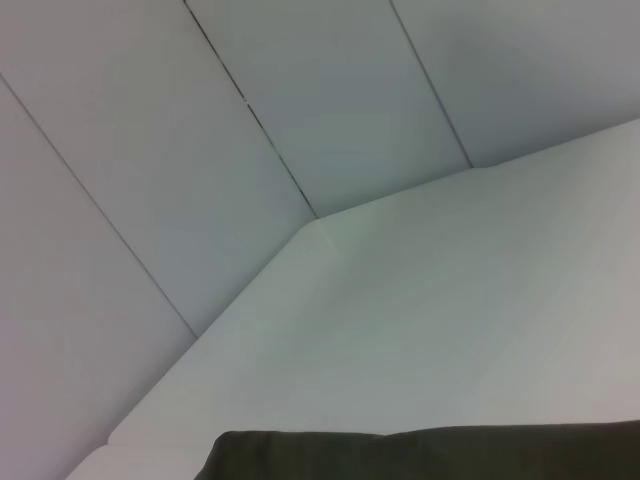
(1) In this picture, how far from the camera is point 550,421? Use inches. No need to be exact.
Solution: roughly 18 in
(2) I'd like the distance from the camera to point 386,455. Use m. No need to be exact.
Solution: roughly 0.51 m
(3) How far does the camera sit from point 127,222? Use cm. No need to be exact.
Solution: roughly 99 cm
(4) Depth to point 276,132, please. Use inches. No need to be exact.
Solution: roughly 47 in
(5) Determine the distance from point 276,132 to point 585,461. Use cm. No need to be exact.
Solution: roughly 92 cm
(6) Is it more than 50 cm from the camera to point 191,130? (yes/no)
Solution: yes
